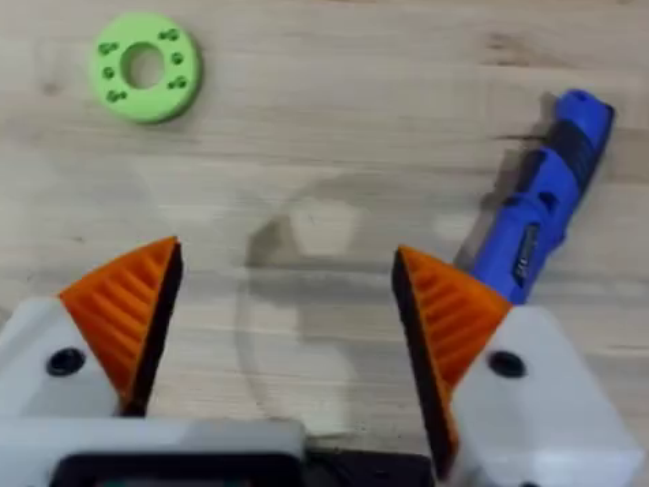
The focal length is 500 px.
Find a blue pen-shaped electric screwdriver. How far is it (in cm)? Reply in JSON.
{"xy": [541, 201], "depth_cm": 38.4}
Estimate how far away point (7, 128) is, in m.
0.43
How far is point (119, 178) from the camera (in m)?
0.43
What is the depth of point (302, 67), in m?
0.42
